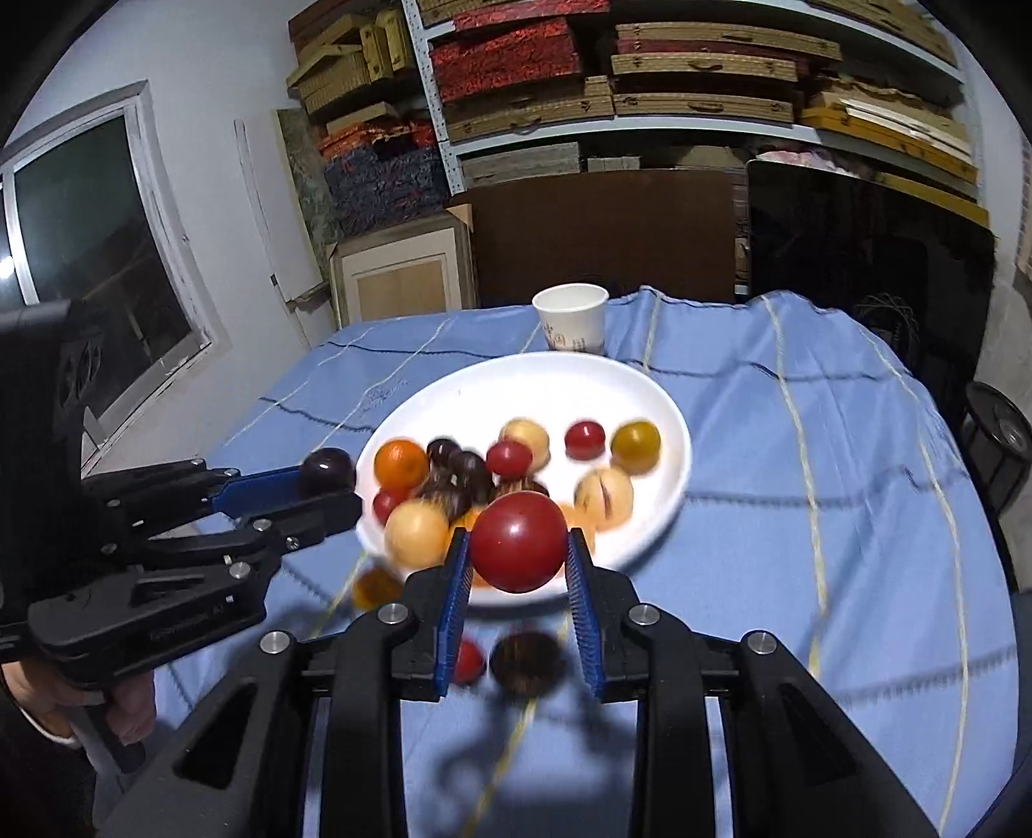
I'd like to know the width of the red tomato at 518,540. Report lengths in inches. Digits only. 1.1
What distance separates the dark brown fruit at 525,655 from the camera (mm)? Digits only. 181
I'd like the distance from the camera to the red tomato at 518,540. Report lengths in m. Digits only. 0.106
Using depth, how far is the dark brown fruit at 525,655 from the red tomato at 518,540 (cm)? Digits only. 11.2
